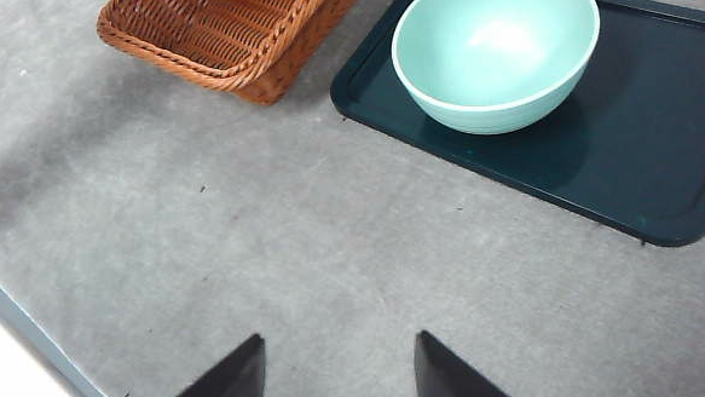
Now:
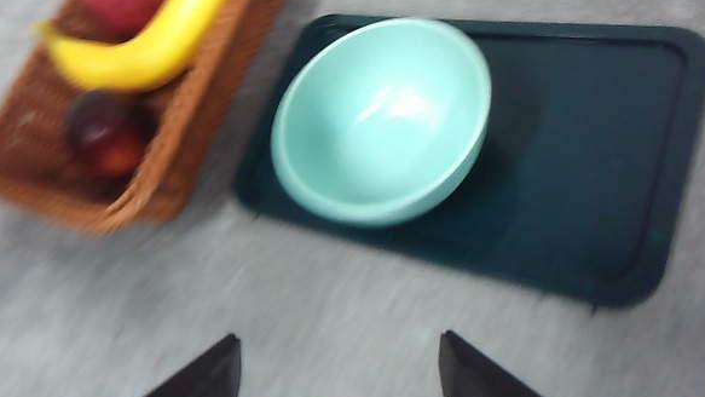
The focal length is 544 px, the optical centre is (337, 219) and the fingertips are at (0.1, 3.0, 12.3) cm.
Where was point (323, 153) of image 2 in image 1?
[428, 63]
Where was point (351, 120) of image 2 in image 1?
[456, 45]
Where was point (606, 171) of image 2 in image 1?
[682, 133]
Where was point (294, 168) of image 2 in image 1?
[402, 67]
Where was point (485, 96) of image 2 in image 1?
[593, 35]
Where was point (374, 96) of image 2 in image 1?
[485, 27]
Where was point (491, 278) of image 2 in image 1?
[555, 202]
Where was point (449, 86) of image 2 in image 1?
[559, 29]
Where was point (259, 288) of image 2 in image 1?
[338, 175]
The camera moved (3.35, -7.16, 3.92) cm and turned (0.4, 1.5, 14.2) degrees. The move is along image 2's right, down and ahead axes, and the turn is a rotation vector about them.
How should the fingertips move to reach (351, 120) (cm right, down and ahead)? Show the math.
Match in image 1: (456, 45)
Lens distortion: small
With the camera's turn undone = (456, 45) rotated by (-0.4, -1.5, -14.2) degrees = (396, 28)
Disparity in y = 28 − 120 = -92 px
Pixels from centre = 28 − 219 = -191 px
Depth = (focal length × move down − pixels from centre × move ahead) / disparity = (544 × (-7.16) − (-191) × 3.92) / (-92) = (-3895.04 − (-748.72)) / (-92) = -3146.32 / (-92) = 34.2 cm
Right of the camera = (x − centre x) × depth / focal length = (351 − 337) × 34.2 / 544 = 0.9 cm
Down from the camera = (y − centre y) × depth / focal length = (120 − 219) × 34.2 / 544 = -6.2 cm
Offset = (right, down, depth) − fingertips = (0.9, -6.2, 34.2) − (0.1, 3.0, 12.3) = (0.8, -9.2, 21.9) cm
Between the fingers? no
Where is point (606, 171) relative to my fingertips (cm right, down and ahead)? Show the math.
Match in image 1: (682, 133)
Lens distortion: small
With the camera's turn undone = (682, 133) rotated by (-0.4, -1.5, -14.2) degrees = (632, 59)
Disparity in y = 59 − 171 = -112 px
Pixels from centre = 59 − 219 = -160 px
Depth = (focal length × move down − pixels from centre × move ahead) / disparity = (544 × (-7.16) − (-160) × 3.92) / (-112) = (-3895.04 − (-627.2)) / (-112) = -3267.84 / (-112) = 29.2 cm
Right of the camera = (x − centre x) × depth / focal length = (606 − 337) × 29.2 / 544 = 14.4 cm
Down from the camera = (y − centre y) × depth / focal length = (171 − 219) × 29.2 / 544 = -2.6 cm
Offset = (right, down, depth) − fingertips = (14.4, -2.6, 29.2) − (0.1, 3.0, 12.3) = (14.3, -5.6, 16.9) cm
Between the fingers? no
